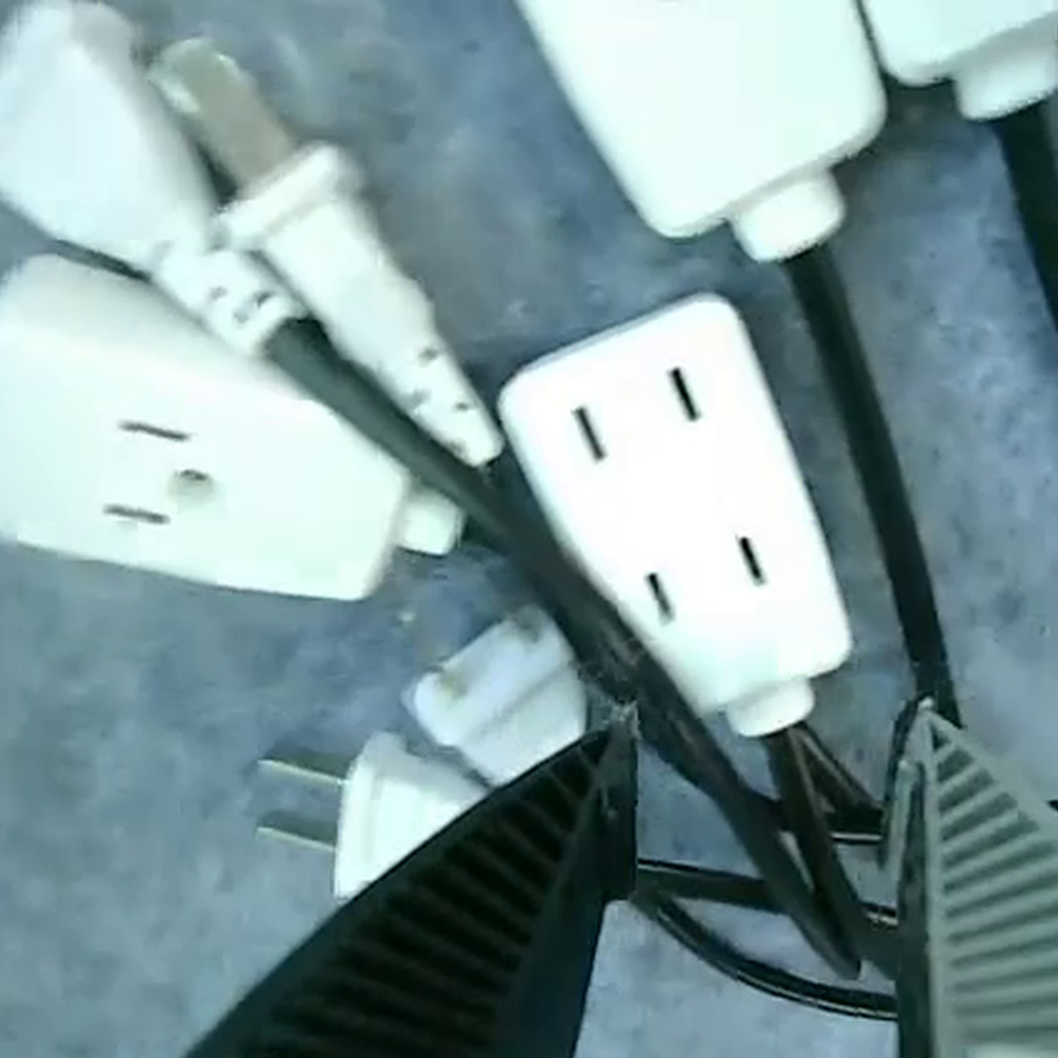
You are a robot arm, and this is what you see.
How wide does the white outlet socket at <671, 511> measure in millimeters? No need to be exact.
Probably around 28 millimeters.

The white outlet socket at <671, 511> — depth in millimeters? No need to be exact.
It's roughly 132 millimeters from the lens.

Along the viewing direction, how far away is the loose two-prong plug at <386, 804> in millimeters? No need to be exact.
The loose two-prong plug at <386, 804> sits about 169 millimeters away.

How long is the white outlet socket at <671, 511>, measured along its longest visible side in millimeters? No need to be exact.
It's about 48 millimeters long.

